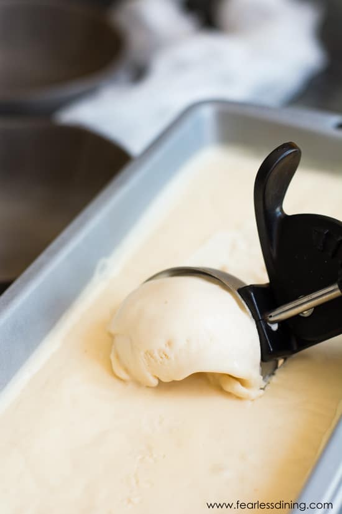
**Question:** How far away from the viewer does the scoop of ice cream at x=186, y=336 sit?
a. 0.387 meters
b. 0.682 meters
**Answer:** a

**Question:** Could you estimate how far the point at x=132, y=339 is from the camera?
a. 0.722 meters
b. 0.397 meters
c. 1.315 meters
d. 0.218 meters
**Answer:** b

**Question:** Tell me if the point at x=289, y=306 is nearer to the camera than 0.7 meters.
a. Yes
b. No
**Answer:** a

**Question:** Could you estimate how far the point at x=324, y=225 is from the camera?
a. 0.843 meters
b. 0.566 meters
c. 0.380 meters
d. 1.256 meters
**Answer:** c

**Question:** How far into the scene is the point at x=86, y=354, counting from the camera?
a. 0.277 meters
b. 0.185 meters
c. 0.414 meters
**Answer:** c

